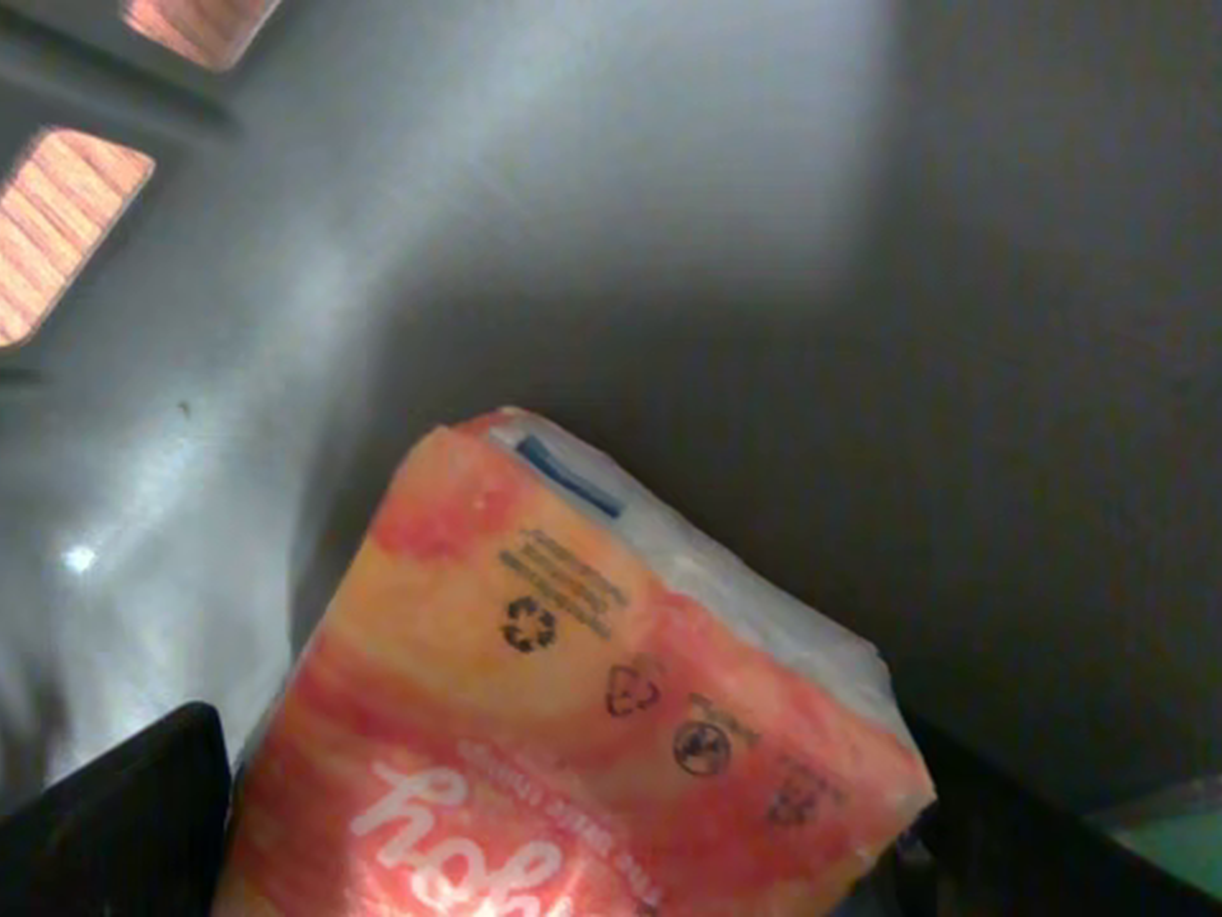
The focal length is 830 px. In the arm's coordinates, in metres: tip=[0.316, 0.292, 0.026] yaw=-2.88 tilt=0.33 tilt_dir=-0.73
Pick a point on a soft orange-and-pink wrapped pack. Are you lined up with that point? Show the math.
Soft orange-and-pink wrapped pack: pixel (581, 714)
Spot straight below the gripper: (527, 752)
Gap right in the image ~ 0.010 m
Gap up in the image ~ 0.017 m
Image right, in the arm's axes = (cos(yaw), sin(yaw)) = (cos(-2.88), sin(-2.88)) = (-0.966, -0.259)
Image up, in the arm's axes = (-sin(yaw), cos(yaw)) = (0.259, -0.966)
Move = gap right * image right + gap up * image up = 0.010 * (-0.966, -0.259) + 0.017 * (0.259, -0.966) = (-0.005, -0.019) m
New position = tip + move = (0.316, 0.292) + (-0.005, -0.019) = (0.311, 0.273) m
Length of the move = sqrt((-0.005)**2 + (-0.019)**2) = 0.01965 m
Lined up (within 0.02 m)? 0.01965 < 0.02, so yes
